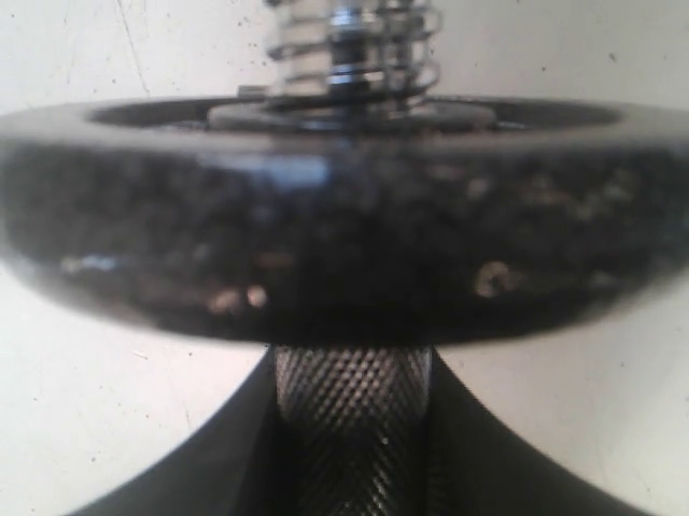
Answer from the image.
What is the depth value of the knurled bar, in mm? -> Depth: 73 millimetres.
